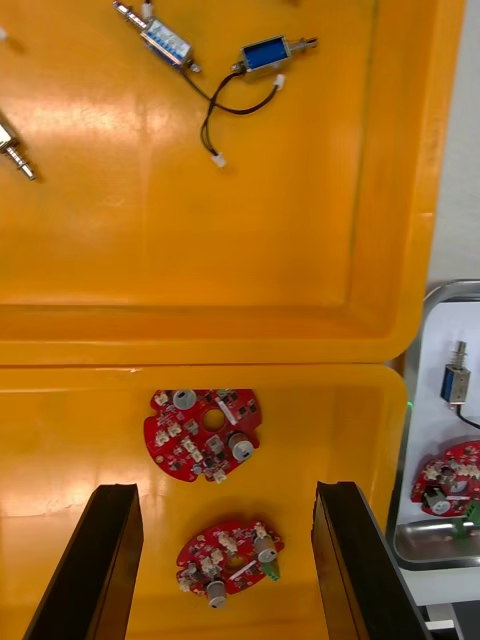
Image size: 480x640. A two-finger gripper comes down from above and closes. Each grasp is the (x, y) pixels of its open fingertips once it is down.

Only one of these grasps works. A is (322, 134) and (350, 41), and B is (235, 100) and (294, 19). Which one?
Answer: B

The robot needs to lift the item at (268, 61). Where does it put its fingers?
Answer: [[263, 27], [280, 87]]

